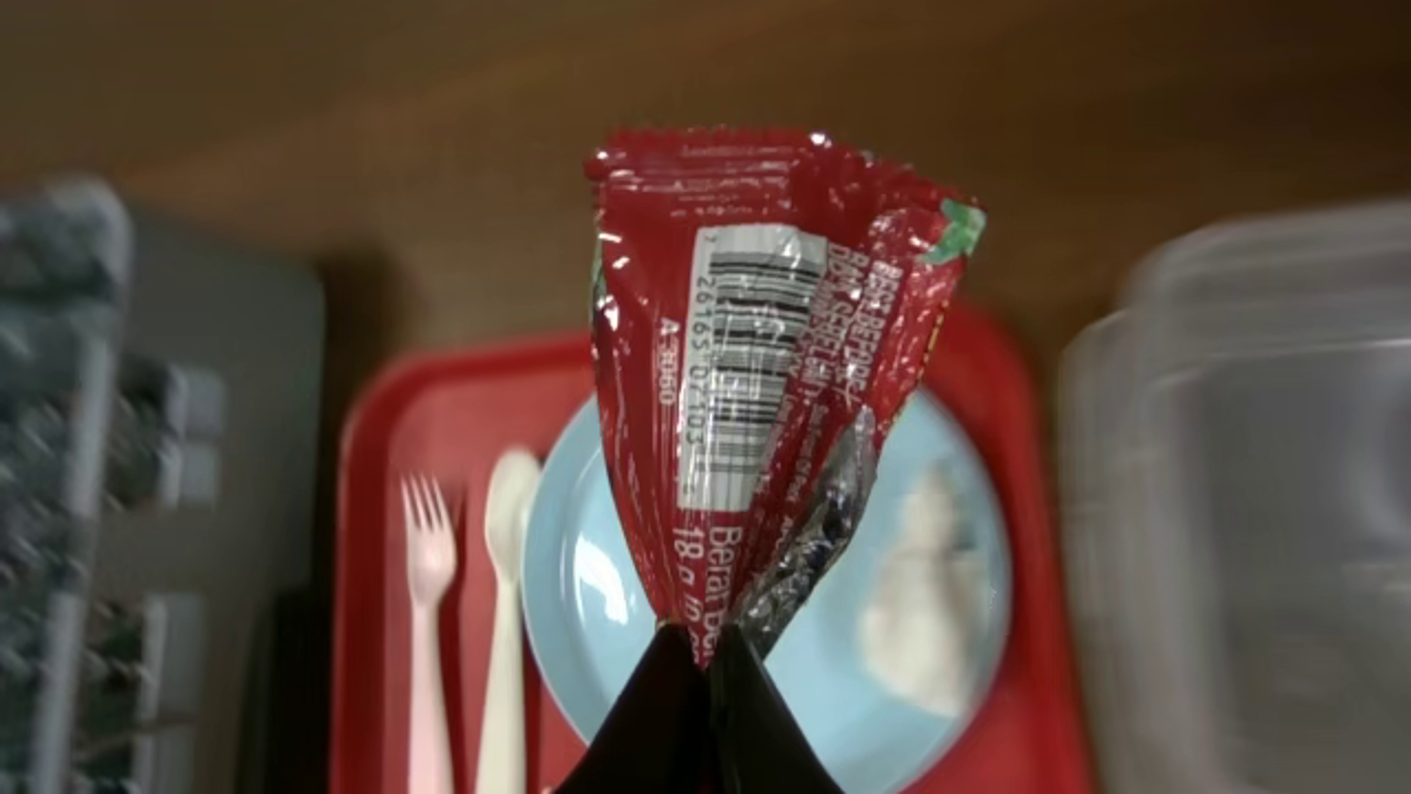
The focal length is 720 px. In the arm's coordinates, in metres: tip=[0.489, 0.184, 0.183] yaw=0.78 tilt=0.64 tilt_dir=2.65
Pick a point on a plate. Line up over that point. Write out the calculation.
Plate: pixel (878, 739)
Going straight down, the gripper lands at: (808, 572)
Error right in the picture: about 0.025 m
Error up in the picture: about -0.059 m
Picture right, in the arm's axes = (cos(yaw), sin(yaw)) = (cos(0.78), sin(0.78)) = (0.711, 0.703)
Picture up, in the arm's axes = (-sin(yaw), cos(yaw)) = (-0.703, 0.711)
Move = error right * picture right + error up * picture up = 0.025 * (0.711, 0.703) + (-0.059) * (-0.703, 0.711) = (0.059, -0.024) m
Goal = tip + move = (0.489, 0.184) + (0.059, -0.024) = (0.548, 0.160) m
Length of the move = sqrt(0.059^2 + (-0.024)^2) = 0.064 m
Lined up to begin with (within 0.02 m)? 0.064 >= 0.02, so no
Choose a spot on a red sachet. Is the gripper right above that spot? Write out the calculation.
Red sachet: pixel (785, 245)
Going straight down, the gripper lands at: (808, 572)
Error right in the picture: about 0.013 m, ignoring height (the point only appears left of the landing spot because of the viewpoint)
Error up in the picture: about 0.055 m
Picture right, in the arm's axes = (cos(yaw), sin(yaw)) = (cos(0.78), sin(0.78)) = (0.711, 0.703)
Picture up, in the arm's axes = (-sin(yaw), cos(yaw)) = (-0.703, 0.711)
Move = error right * picture right + error up * picture up = 0.013 * (0.711, 0.703) + 0.055 * (-0.703, 0.711) = (-0.029, 0.048) m
Goal = tip + move = (0.489, 0.184) + (-0.029, 0.048) = (0.460, 0.232) m
Length of the move = sqrt((-0.029)^2 + 0.048^2) = 0.056 m
Lined up (within 0.02 m)? 0.056 >= 0.02, so no
